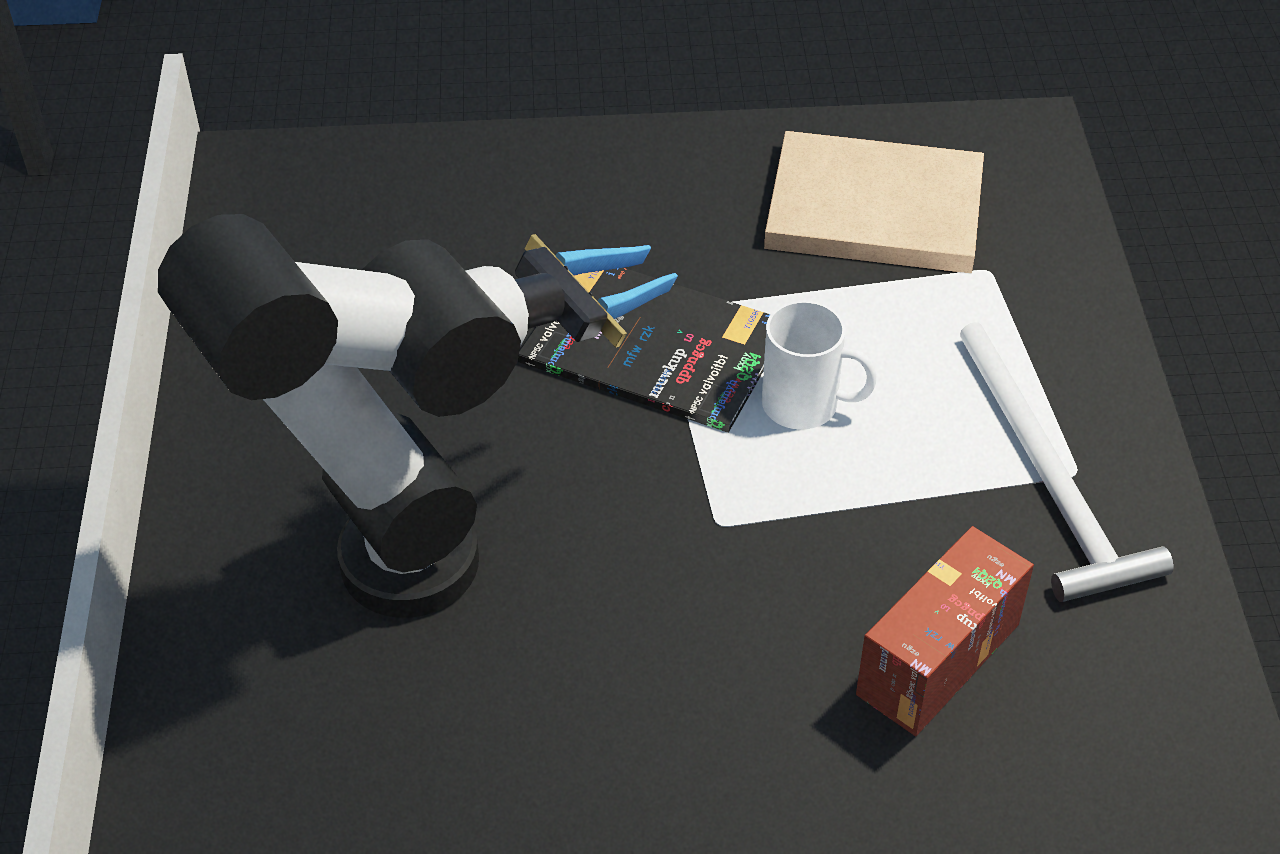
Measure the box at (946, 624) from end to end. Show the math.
True size: about 18.3 cm
Edges: (872, 705), (1013, 552)
Size in the image = sqrt((1013 - 872)^2 + (705 - 552)^2) = 208 px
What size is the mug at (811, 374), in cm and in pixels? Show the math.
True size: about 11.8 cm
Edges: (773, 311), (834, 412)
Size in the image = sqrt((834 - 773)^2 + (412 - 311)^2) = 118 px
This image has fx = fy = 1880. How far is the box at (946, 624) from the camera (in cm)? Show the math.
Depth = focal length * true size / size in the image = 1880 * 18.3 / 208 = 165.4 cm
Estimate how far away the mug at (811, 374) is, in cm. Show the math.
Depth = focal length * true size / size in the image = 1880 * 11.8 / 118 = 188.0 cm
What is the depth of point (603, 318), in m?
1.592
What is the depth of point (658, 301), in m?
1.979
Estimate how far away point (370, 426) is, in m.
1.553
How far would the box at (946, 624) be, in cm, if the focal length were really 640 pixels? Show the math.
Depth = focal length * true size / size in the image = 640 * 18.3 / 208 = 56.3 cm
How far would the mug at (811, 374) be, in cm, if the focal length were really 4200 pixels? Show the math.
Depth = focal length * true size / size in the image = 4200 * 11.8 / 118 = 420.0 cm
